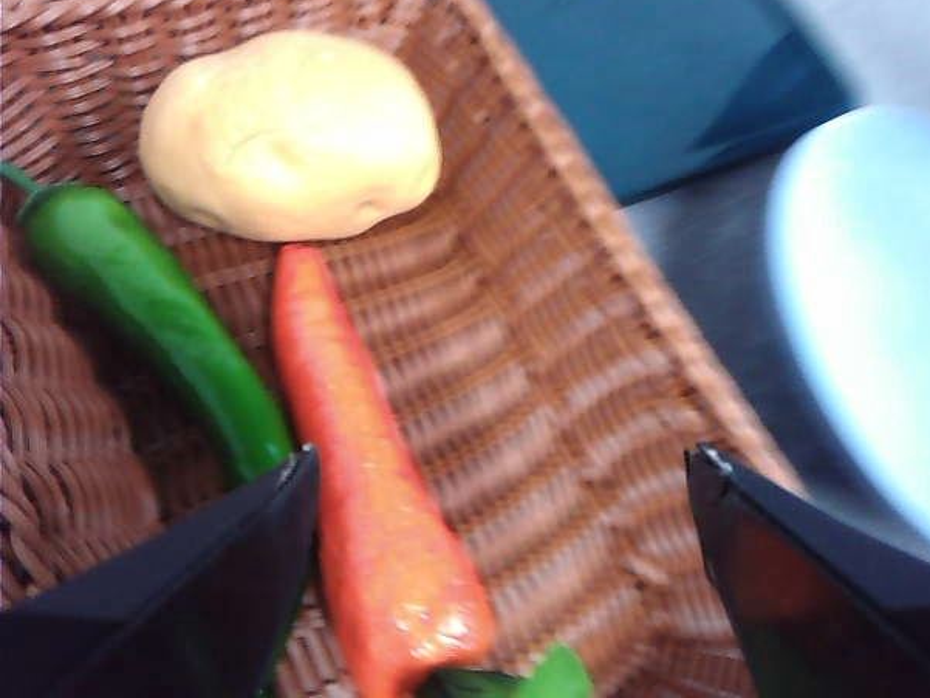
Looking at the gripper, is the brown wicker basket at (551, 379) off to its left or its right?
right

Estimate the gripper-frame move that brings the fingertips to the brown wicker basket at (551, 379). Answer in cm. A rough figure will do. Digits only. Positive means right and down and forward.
[2, 4, 13]

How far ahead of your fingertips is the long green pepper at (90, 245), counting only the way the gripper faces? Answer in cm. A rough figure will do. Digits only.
10

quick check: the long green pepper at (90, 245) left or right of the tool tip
left

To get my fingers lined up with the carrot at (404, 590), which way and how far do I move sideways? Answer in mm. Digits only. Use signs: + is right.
-13

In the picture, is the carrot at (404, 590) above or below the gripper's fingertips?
Below.

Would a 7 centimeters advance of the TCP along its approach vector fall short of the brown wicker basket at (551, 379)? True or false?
True.

